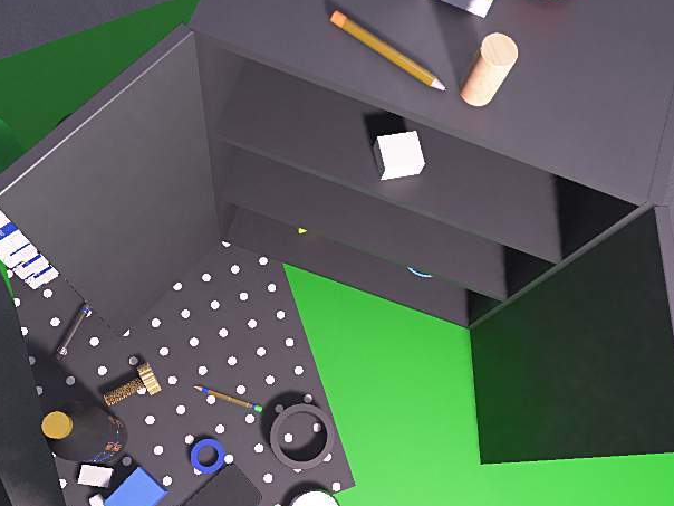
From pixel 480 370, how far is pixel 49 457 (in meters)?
1.21

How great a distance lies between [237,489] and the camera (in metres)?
1.23

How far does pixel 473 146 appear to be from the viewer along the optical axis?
944 millimetres

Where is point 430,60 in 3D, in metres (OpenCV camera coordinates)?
(0.086, -0.177, 0.727)

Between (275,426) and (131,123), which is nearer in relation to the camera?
(131,123)

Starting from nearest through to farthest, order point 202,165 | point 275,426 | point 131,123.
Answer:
point 131,123, point 202,165, point 275,426

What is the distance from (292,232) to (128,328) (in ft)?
0.99

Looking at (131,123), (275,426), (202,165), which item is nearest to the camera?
(131,123)

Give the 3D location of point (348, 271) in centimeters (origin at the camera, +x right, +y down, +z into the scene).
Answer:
(2.0, 3.2, 133.0)

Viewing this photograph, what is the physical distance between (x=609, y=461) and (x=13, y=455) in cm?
141.1

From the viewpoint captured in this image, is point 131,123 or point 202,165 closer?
point 131,123

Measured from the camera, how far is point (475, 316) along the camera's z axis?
128.7 centimetres

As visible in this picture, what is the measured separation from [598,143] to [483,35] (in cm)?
14.9

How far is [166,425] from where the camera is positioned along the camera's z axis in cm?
124.9

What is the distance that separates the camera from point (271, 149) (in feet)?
3.01

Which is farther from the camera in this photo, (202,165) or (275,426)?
(275,426)

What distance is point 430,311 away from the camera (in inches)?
52.20

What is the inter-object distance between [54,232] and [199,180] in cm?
26.2

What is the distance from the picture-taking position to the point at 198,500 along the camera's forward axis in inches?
47.88

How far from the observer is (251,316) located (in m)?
1.31

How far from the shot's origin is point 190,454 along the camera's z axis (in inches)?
48.86

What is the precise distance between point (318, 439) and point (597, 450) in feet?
1.75

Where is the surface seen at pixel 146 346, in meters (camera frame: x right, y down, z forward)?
(-0.299, 0.148, 1.278)
